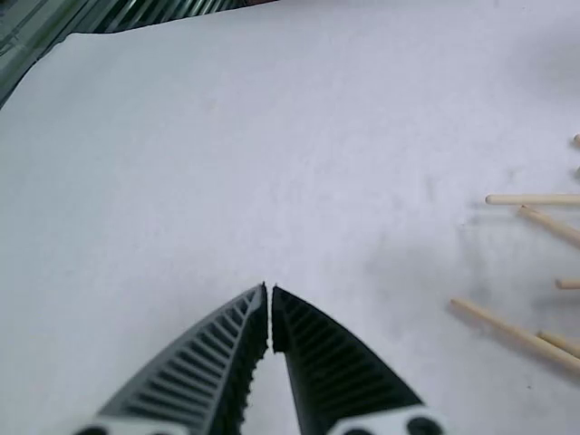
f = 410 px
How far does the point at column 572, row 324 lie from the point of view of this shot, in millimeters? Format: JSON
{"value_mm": 179}
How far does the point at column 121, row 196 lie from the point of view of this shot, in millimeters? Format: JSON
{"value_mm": 309}
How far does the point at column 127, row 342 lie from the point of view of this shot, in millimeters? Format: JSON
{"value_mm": 239}
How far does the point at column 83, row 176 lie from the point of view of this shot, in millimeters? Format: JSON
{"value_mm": 337}
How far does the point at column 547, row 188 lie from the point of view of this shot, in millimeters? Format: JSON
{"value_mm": 216}
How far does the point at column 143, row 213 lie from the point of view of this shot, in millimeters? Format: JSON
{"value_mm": 292}
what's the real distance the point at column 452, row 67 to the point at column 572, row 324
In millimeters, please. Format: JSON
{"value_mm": 184}
